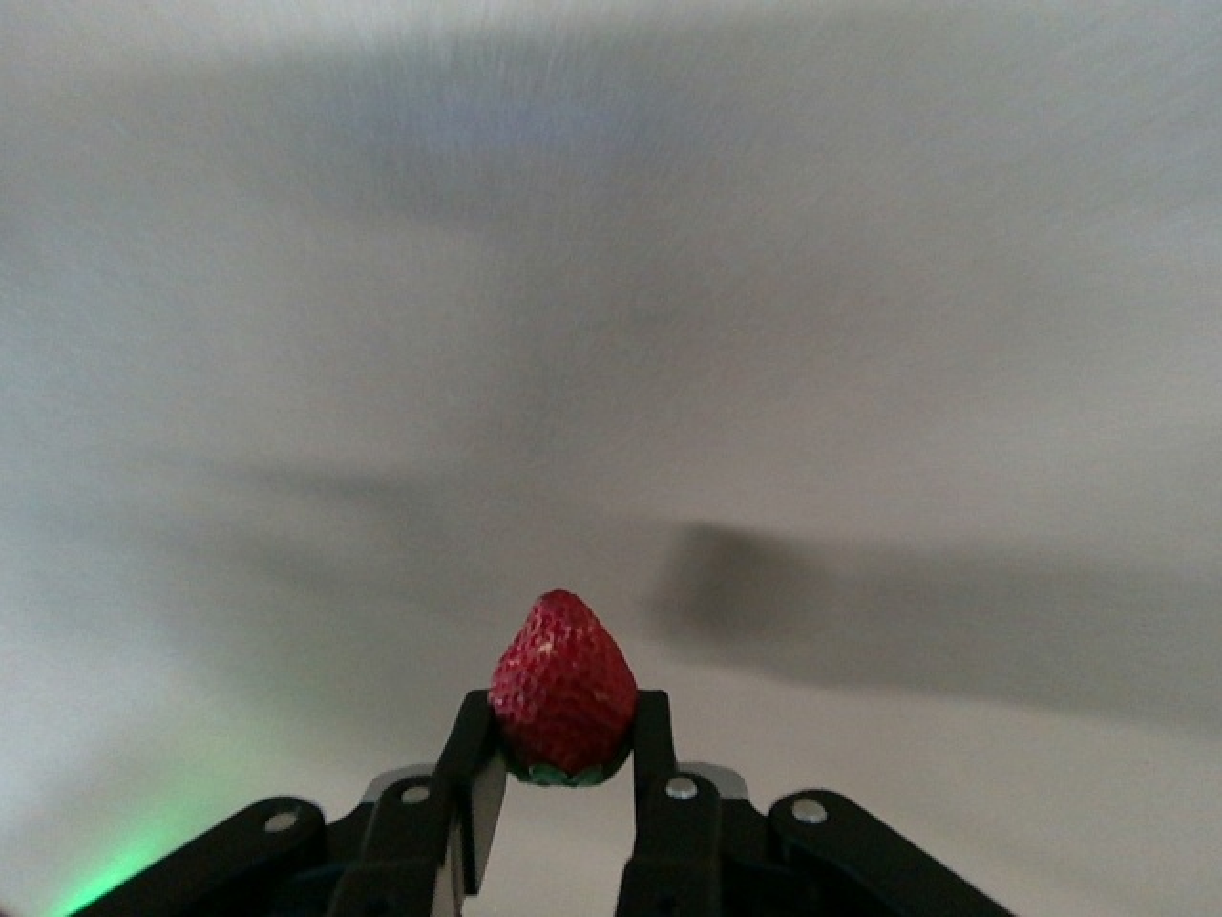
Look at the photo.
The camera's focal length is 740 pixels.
Side to side, the width of the strawberry at column 562, row 696 is about 2.9 centimeters.
